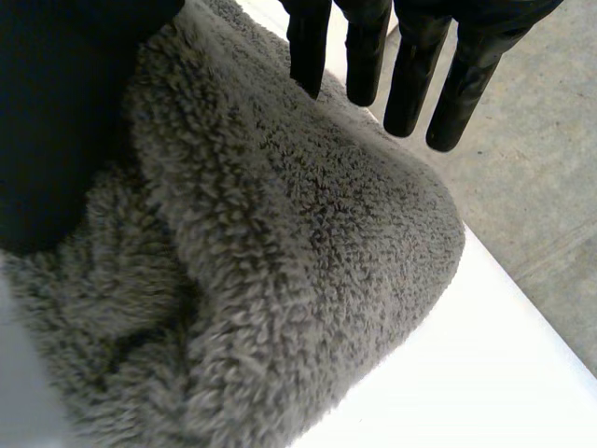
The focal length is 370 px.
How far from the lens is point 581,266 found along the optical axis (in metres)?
0.544

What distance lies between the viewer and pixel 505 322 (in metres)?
0.356

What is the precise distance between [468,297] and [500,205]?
1.227 feet

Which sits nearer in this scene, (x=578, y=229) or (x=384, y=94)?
(x=578, y=229)

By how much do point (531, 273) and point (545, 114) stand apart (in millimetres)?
267

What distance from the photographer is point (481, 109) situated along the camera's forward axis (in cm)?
67.8

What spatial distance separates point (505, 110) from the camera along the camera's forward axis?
25.63 inches

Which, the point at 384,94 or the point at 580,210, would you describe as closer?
the point at 580,210

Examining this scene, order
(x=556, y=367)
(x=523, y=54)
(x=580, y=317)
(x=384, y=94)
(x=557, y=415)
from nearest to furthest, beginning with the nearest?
(x=557, y=415) → (x=556, y=367) → (x=580, y=317) → (x=523, y=54) → (x=384, y=94)

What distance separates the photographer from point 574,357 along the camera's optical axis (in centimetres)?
50.0

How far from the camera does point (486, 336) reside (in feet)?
0.946

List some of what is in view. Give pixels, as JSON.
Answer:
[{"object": "towel", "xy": [281, 253]}]

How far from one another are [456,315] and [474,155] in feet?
1.605

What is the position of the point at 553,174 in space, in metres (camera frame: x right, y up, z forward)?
(0.417, 0.076, 0.587)

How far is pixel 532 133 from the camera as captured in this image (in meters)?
0.617

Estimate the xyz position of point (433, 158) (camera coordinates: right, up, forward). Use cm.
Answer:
(27.3, 12.4, 72.6)

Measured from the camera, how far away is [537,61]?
2.060 ft

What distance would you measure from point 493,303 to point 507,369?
122 mm
